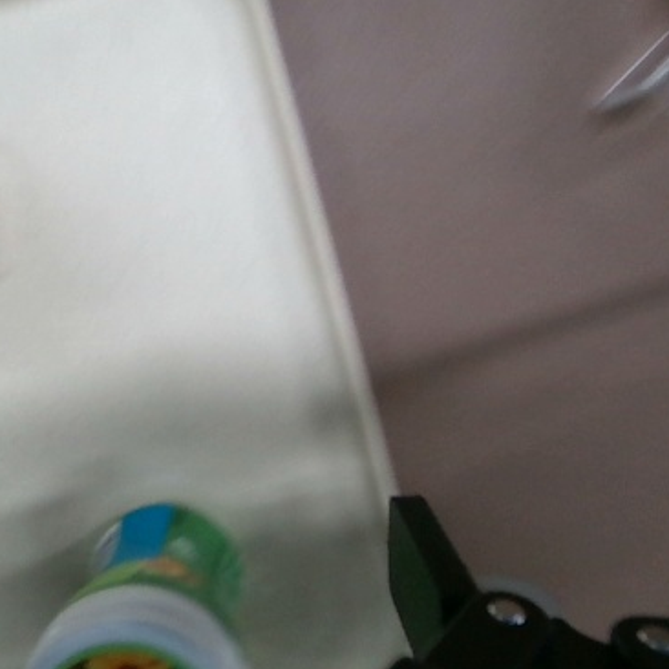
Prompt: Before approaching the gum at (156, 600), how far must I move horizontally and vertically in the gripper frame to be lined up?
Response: Left: 0.8 centimeters; down: 2.7 centimeters.

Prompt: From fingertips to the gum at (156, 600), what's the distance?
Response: ~2.9 centimeters.

